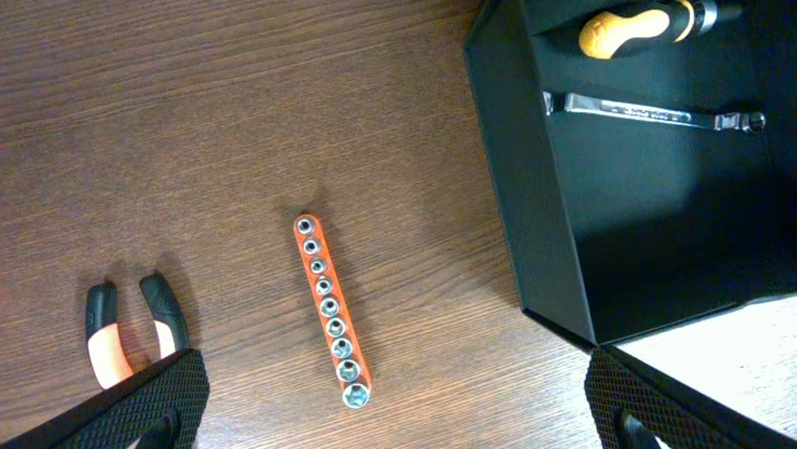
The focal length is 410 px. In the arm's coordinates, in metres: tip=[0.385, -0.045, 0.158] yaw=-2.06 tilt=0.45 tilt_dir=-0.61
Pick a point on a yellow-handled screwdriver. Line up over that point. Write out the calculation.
Yellow-handled screwdriver: at (635, 29)
Where the gripper would land: (382, 275)
Error right in the picture: about 0.150 m
Error up in the picture: about 0.152 m
Picture right, in the arm's axes = (cos(yaw), sin(yaw)) = (cos(-2.06), sin(-2.06)) = (-0.470, -0.883)
Picture up, in the arm's axes = (-sin(yaw), cos(yaw)) = (0.883, -0.470)
Move = error right * picture right + error up * picture up = 0.150 * (-0.470, -0.883) + 0.152 * (0.883, -0.470) = (0.064, -0.204) m
Target = tip + move = (0.385, -0.045) + (0.064, -0.204) = (0.449, -0.249) m
Distance to move = sqrt(0.064^2 + (-0.204)^2) = 0.214 m
Lined up before the move (within 0.02 m)? 0.214 >= 0.02, so no
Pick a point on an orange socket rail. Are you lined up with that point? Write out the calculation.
Orange socket rail: at (331, 311)
Where the gripper would land: (382, 275)
Error right in the picture: about -0.030 m
Error up in the picture: about -0.018 m
Picture right, in the arm's axes = (cos(yaw), sin(yaw)) = (cos(-2.06), sin(-2.06)) = (-0.470, -0.883)
Picture up, in the arm's axes = (-sin(yaw), cos(yaw)) = (0.883, -0.470)
Move = error right * picture right + error up * picture up = -0.030 * (-0.470, -0.883) + (-0.018) * (0.883, -0.470) = (-0.002, 0.035) m
Target = tip + move = (0.385, -0.045) + (-0.002, 0.035) = (0.383, -0.010) m
Distance to move = sqrt((-0.002)^2 + 0.035^2) = 0.035 m
Lined up (within 0.02 m)? 0.035 >= 0.02, so no
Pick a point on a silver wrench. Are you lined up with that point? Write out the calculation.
Silver wrench: at (648, 115)
Where the gripper would land: (382, 275)
Error right in the picture: about 0.176 m
Error up in the picture: about 0.108 m
Picture right, in the arm's axes = (cos(yaw), sin(yaw)) = (cos(-2.06), sin(-2.06)) = (-0.470, -0.883)
Picture up, in the arm's axes = (-sin(yaw), cos(yaw)) = (0.883, -0.470)
Move = error right * picture right + error up * picture up = 0.176 * (-0.470, -0.883) + 0.108 * (0.883, -0.470) = (0.013, -0.206) m
Target = tip + move = (0.385, -0.045) + (0.013, -0.206) = (0.398, -0.251) m
Distance to move = sqrt(0.013^2 + (-0.206)^2) = 0.206 m
Lined up (within 0.02 m)? 0.206 >= 0.02, so no
